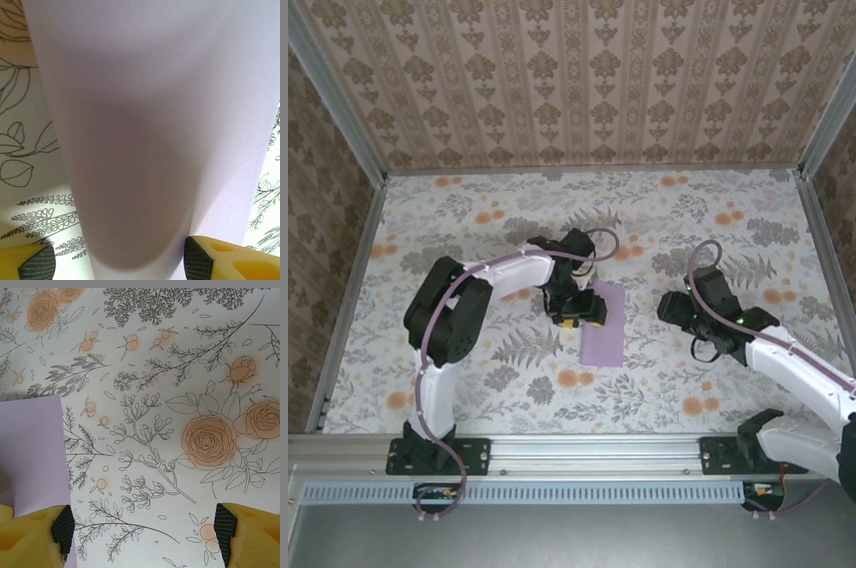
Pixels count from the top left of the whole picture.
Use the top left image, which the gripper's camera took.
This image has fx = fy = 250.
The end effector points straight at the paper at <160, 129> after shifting 1.4cm right and 4.4cm up.
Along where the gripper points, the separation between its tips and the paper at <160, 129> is 0.6cm.
